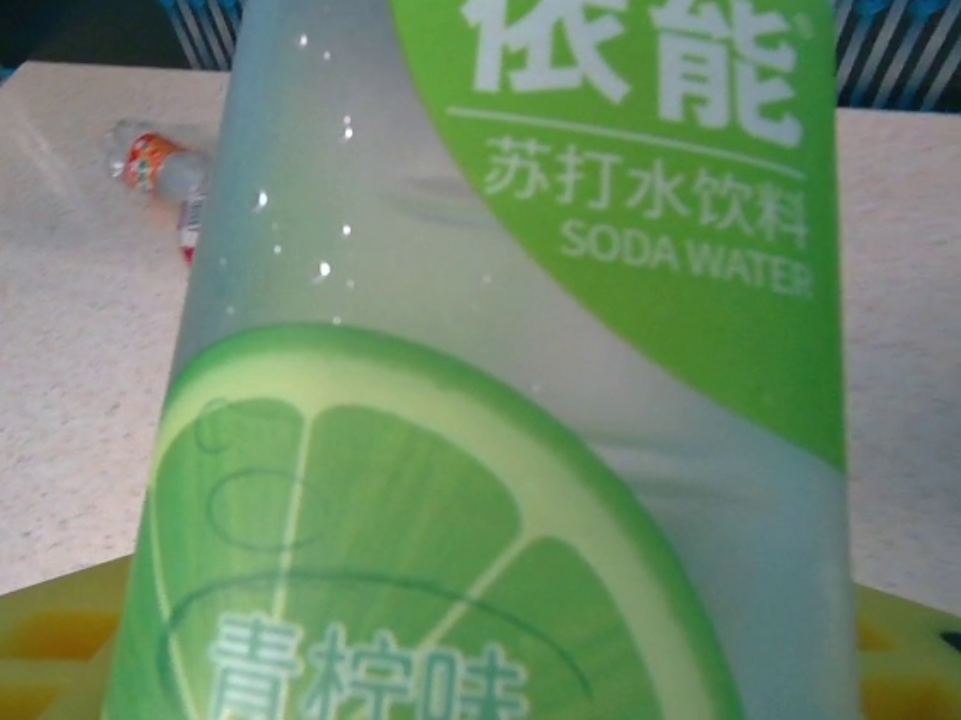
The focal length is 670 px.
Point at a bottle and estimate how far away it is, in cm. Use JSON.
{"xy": [500, 459], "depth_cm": 5.6}
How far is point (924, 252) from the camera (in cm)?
48.2
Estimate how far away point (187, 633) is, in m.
0.053
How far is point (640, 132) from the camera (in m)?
0.062
